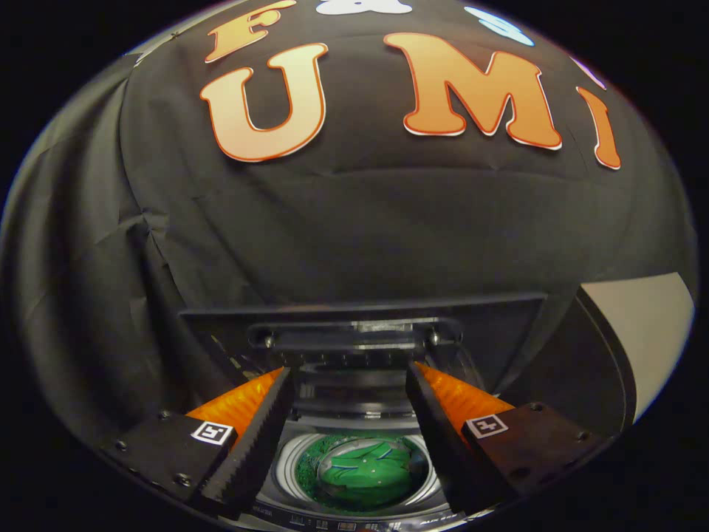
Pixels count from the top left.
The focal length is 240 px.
Can you estimate how far pixel x=183, y=140 is from pixel x=272, y=144?
A) 0.59 m
B) 0.27 m
Answer: B
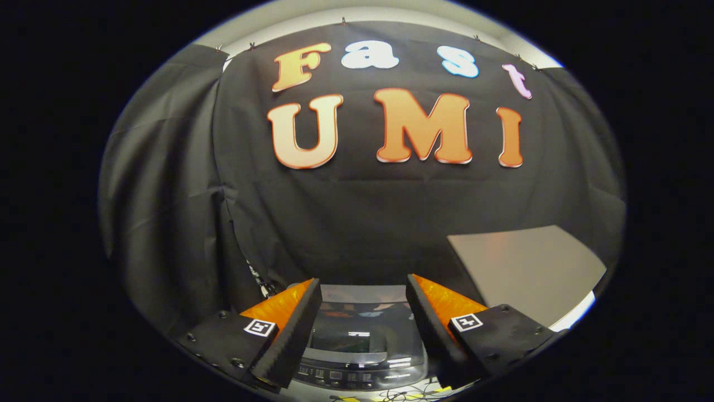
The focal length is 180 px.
Can you estimate how far pixel x=478, y=138 is from pixel x=391, y=74?
A) 0.83 m
B) 0.43 m
C) 1.61 m
Answer: B
